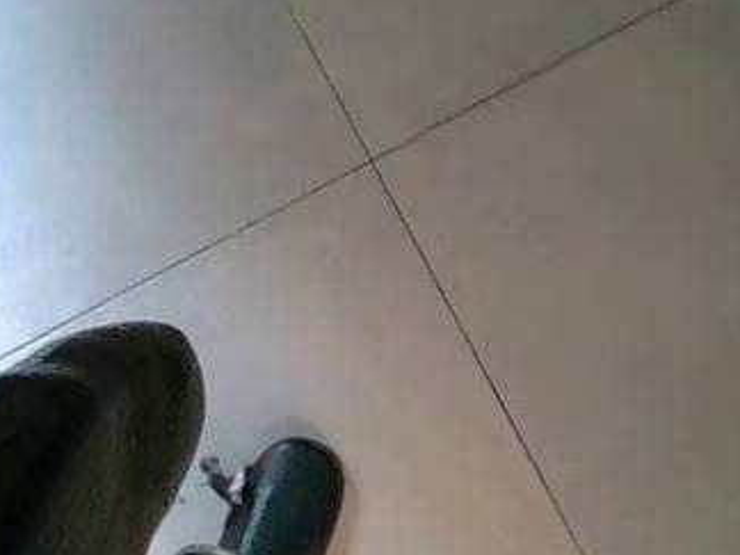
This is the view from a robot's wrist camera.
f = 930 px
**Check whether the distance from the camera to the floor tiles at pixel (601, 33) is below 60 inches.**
Yep.

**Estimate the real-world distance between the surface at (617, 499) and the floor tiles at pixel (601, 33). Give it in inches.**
12.9 inches.

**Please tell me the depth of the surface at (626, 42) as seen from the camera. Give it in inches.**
25.5 inches.

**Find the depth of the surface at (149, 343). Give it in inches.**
3.6 inches.

